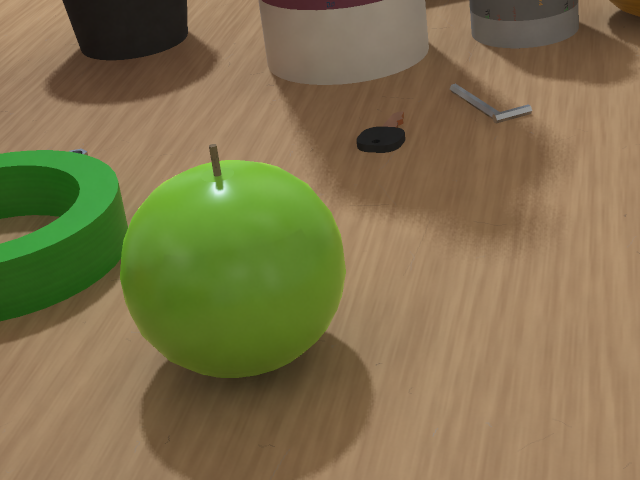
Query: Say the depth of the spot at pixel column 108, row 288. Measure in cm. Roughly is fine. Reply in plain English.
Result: Looking through the camera, the spot at pixel column 108, row 288 is about 49 cm away.
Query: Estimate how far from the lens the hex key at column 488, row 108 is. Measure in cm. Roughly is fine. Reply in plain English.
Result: The photo places the hex key at column 488, row 108 at a depth of 59 cm.
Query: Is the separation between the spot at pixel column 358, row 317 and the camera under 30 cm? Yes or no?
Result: No
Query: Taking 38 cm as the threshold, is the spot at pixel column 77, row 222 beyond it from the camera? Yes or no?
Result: Yes
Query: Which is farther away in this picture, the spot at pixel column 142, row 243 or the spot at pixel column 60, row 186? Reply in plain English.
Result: Comparing the spot at pixel column 60, row 186 and the spot at pixel column 142, row 243, the more distant object is the spot at pixel column 60, row 186.
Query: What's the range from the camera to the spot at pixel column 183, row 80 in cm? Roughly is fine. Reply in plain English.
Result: The spot at pixel column 183, row 80 has a depth from the camera of 69 cm.
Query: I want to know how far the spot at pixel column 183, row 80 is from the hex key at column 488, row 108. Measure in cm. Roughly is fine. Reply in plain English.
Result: The distance of the spot at pixel column 183, row 80 from the hex key at column 488, row 108 is about 18 cm.
